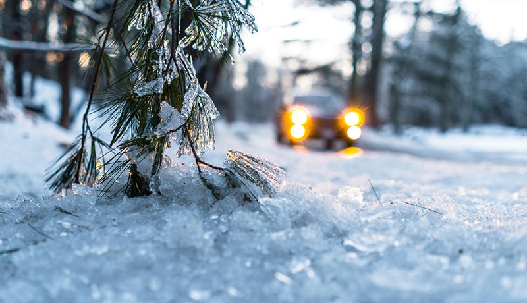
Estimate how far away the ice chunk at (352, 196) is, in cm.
179.4
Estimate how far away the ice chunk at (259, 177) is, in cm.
174.0
